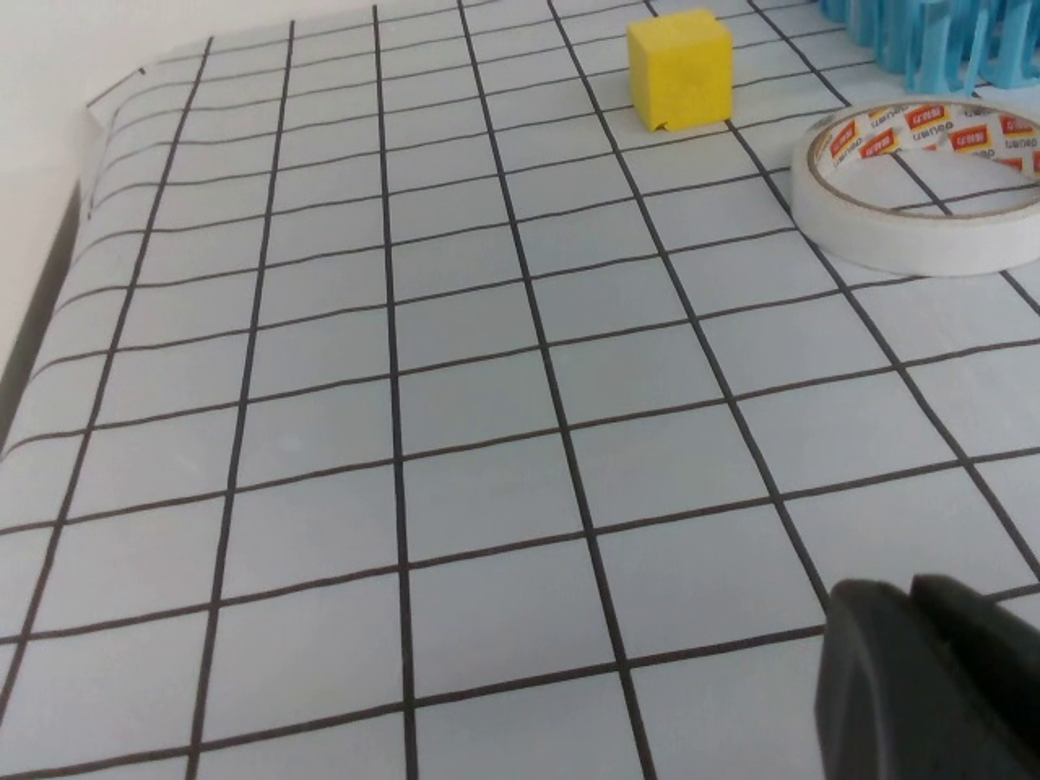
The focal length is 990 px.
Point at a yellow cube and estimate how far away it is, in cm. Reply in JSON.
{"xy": [680, 52], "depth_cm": 41.4}
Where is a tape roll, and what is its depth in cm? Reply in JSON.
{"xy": [901, 242], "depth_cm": 32.5}
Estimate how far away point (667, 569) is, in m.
0.249
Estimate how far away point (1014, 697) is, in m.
0.090
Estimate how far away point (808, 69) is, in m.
0.466
